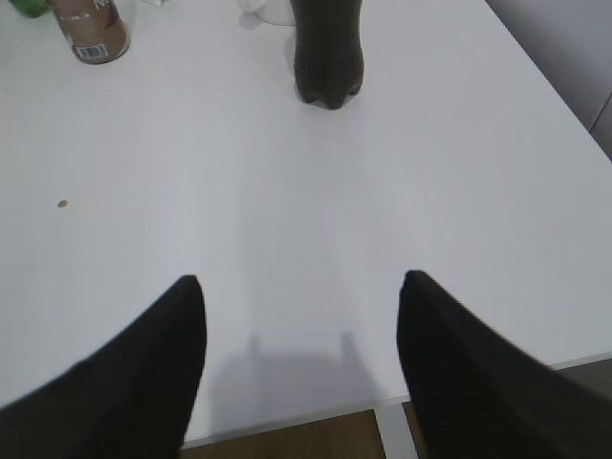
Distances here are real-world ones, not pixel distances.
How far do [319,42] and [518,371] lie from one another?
11.86 inches

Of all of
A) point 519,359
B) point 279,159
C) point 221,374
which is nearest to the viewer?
point 519,359

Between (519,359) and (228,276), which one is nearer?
(519,359)

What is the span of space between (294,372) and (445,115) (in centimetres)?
23.1

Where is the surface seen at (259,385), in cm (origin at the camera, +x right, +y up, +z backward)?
(-2.8, -9.9, -26.8)

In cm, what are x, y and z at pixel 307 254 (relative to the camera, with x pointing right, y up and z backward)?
(-0.1, -2.9, -31.3)

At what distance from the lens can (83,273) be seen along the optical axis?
319 mm

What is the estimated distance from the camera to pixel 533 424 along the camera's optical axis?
2.51 inches

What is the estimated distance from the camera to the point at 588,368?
0.854 ft

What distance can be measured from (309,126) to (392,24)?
151mm

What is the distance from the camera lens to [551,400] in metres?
0.069

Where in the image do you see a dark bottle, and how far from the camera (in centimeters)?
(327,53), 34.5 centimeters

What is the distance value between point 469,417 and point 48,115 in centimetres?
43.7

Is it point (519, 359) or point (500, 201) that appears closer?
point (519, 359)

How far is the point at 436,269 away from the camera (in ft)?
0.984

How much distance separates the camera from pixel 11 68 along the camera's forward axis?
0.459 m

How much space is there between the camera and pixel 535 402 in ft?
0.226

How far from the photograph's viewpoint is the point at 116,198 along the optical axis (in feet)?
1.161

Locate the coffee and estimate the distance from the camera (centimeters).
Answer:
[91,27], 42.2 centimeters
